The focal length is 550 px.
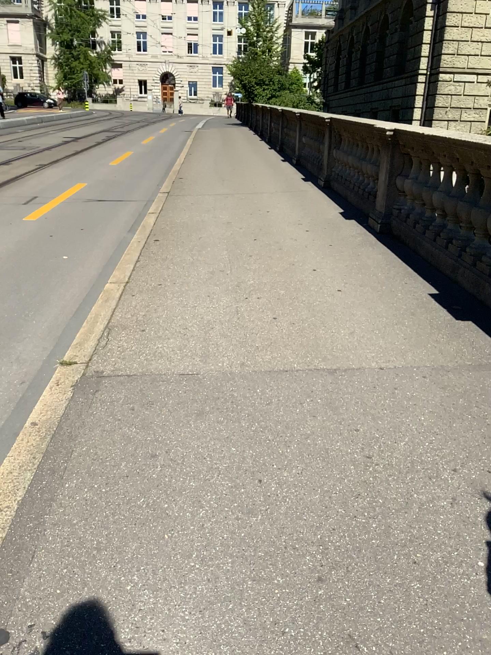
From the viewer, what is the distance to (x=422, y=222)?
493 cm

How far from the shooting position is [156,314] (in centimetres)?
360

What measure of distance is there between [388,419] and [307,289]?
1.72 m

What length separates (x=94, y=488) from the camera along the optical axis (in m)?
2.03

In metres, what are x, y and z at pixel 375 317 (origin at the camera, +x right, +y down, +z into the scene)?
(0.85, -0.05, 3.58)

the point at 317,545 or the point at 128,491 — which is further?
the point at 128,491

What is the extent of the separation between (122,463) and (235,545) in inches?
24.8

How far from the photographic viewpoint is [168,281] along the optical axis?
13.6 feet

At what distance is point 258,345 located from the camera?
319cm

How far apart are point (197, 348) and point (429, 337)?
1.40 metres

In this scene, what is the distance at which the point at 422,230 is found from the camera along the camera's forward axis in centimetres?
489

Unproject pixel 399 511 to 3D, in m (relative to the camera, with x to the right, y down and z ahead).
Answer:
(0.54, 0.65, 1.92)

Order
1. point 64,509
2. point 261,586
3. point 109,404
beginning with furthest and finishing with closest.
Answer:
point 109,404 → point 64,509 → point 261,586

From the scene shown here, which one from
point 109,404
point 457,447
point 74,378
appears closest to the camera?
point 457,447

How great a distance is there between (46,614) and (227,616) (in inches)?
20.3

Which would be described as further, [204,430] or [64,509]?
[204,430]

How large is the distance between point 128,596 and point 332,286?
289 cm

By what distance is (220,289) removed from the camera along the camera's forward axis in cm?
402

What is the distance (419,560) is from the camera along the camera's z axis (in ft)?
5.63

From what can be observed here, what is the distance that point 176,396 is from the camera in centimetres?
265

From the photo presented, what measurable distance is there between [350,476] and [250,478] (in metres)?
0.38

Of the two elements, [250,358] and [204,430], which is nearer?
[204,430]

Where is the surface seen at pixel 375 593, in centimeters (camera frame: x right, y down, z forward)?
(38, 79, 160)
